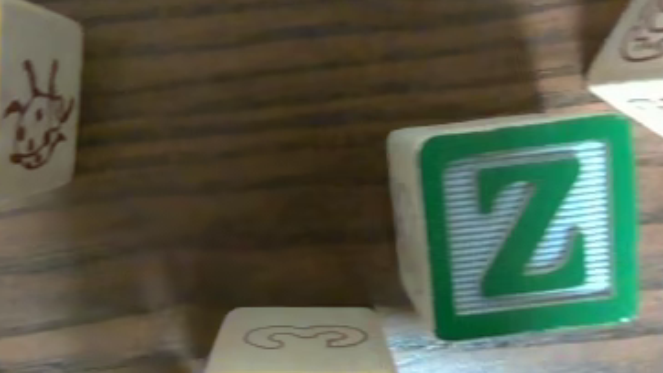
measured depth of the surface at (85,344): 11.3 centimetres
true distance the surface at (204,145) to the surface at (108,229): 2.4 centimetres
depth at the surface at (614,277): 8.4 centimetres
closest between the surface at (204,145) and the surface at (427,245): The surface at (427,245)
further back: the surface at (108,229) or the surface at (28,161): The surface at (108,229)
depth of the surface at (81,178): 10.9 centimetres
